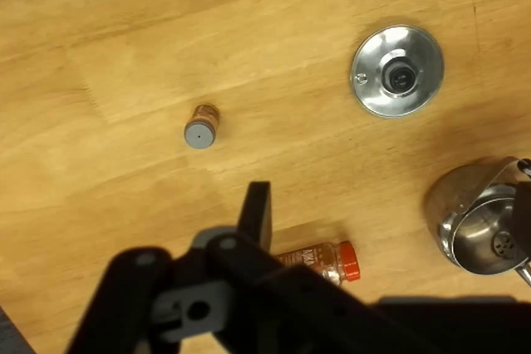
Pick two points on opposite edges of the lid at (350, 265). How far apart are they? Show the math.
Real size ≈ 4.6 cm
Endpoints: (344, 241), (354, 280)
Apparent size = √((354 − 344)² + (280 − 241)²) = 40 px
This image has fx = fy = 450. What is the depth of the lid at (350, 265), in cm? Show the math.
Distance = focal length × real size / apparent size = 450 × 4.6 / 40 = 51.8 cm
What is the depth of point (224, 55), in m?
0.440
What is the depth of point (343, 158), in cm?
49.5
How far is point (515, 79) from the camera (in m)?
0.472
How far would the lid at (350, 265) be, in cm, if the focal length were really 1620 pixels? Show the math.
Distance = focal length × real size / apparent size = 1620 × 4.6 / 40 = 186.3 cm
